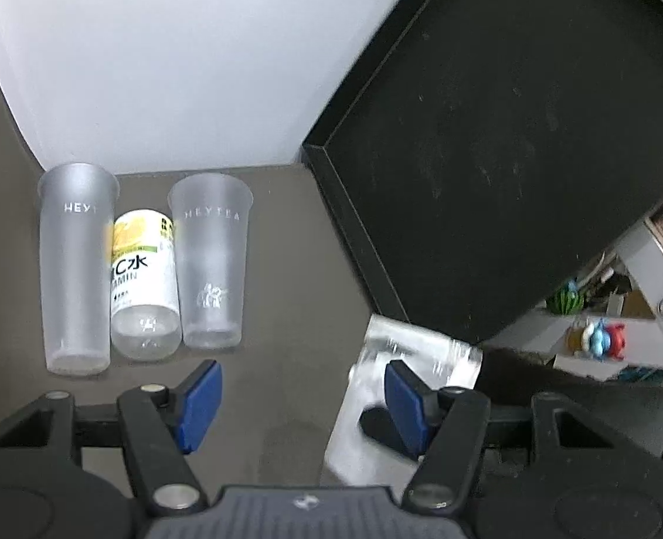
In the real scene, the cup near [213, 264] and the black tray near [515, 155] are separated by 11 inches, point to point.
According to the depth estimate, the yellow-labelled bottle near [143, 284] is 13 inches from the camera.
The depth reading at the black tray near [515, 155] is 14 inches.
